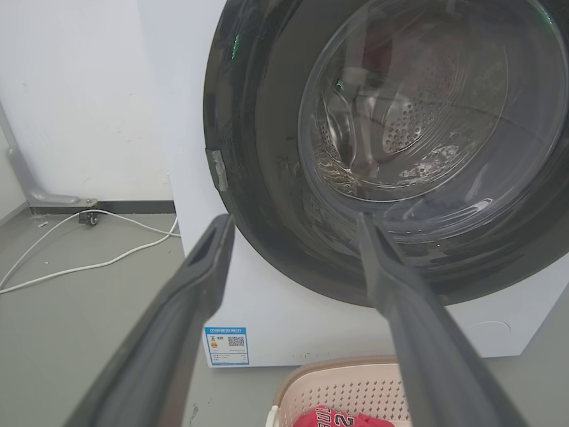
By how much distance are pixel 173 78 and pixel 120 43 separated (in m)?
0.671

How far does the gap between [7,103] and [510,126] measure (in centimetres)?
125.1

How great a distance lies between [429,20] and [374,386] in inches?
20.42

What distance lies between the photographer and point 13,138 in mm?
982

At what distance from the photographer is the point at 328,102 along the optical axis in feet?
1.214

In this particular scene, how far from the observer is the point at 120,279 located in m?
0.873

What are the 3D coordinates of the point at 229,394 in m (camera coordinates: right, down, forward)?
(-0.101, 0.335, 0.592)

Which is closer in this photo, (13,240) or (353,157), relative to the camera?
(353,157)

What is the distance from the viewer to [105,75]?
0.879 meters

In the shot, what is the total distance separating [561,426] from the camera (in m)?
0.503

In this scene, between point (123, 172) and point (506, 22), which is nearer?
point (506, 22)

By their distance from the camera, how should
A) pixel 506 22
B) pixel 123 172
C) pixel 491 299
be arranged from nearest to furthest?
pixel 506 22
pixel 491 299
pixel 123 172

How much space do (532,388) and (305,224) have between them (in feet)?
1.889

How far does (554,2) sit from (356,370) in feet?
1.684

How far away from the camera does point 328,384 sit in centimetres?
48.8

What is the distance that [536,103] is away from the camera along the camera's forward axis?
13.26 inches

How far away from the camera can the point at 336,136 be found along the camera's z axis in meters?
0.402

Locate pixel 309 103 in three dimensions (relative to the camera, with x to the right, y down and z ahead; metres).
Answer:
(0.028, -0.124, 0.348)

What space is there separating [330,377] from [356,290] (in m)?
0.151

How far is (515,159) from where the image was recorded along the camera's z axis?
378 millimetres

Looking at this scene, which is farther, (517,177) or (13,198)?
(13,198)

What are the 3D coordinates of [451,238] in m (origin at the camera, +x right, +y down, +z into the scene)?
(0.228, 0.034, 0.415)

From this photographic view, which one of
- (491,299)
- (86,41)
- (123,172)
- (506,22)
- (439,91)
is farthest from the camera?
(123,172)
